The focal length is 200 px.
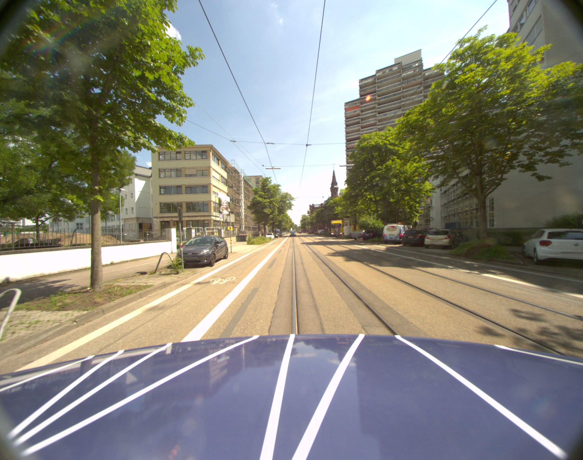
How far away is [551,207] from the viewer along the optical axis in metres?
16.7

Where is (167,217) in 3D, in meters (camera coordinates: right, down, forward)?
(-28.17, -3.23, 45.86)

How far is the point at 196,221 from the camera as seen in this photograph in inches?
1805

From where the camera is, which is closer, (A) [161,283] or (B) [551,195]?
(A) [161,283]

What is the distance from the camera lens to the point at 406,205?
84.8ft

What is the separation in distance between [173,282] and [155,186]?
158 feet

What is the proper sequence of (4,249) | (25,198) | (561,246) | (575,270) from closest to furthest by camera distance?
(4,249) < (561,246) < (575,270) < (25,198)

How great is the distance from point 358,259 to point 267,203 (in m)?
25.0

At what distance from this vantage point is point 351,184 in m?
26.5

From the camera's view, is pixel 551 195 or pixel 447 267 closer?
pixel 447 267

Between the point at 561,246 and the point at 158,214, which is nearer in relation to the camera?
the point at 561,246

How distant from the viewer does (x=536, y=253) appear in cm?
791

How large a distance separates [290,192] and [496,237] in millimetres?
38168

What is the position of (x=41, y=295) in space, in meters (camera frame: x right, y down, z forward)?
(-7.12, 1.78, 5.81)

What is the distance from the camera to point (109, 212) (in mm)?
18002

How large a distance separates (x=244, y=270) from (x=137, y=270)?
485 centimetres

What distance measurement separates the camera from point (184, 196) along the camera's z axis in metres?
45.6

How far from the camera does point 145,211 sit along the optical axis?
54.5 m

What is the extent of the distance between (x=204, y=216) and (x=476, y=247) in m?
46.0

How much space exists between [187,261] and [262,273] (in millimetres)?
3606

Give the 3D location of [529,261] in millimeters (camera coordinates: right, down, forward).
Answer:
(11337, 1403, 9790)

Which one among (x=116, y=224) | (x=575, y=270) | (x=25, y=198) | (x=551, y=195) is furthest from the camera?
(x=116, y=224)

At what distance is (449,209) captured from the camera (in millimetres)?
33901
